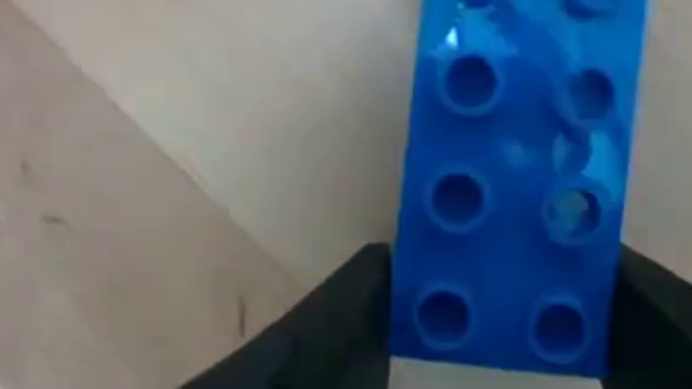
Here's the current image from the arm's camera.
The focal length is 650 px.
depth to the spot at pixel (240,232) (millimeters):
111
the spot at pixel (238,344) camera depth (millimeters):
113
the spot at pixel (244,50) depth value (millimeters):
108
distance from the spot at pixel (240,232) to the spot at pixel (36,168) (millimeters):
34
the spot at pixel (284,86) camera depth (millimeters):
108
